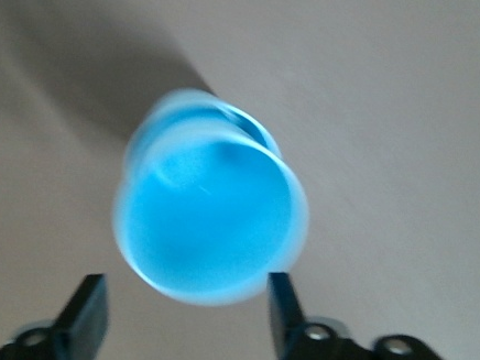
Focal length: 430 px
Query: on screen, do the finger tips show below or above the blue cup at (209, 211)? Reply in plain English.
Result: In the camera image, the finger tips are below the blue cup at (209, 211).
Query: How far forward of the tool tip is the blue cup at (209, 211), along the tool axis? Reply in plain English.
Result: Along where the gripper points, the separation between its tips and the blue cup at (209, 211) is 11 cm.
